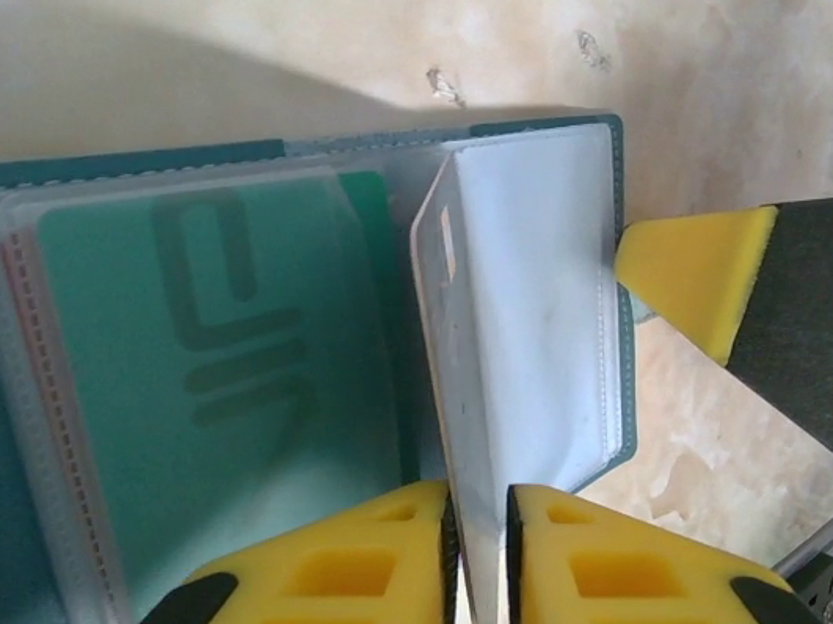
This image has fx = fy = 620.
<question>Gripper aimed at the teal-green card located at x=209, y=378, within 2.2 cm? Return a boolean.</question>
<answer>false</answer>
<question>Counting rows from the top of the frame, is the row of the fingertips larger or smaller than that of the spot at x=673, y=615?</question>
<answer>smaller</answer>
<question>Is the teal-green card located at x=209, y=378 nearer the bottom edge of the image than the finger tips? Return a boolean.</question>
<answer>false</answer>
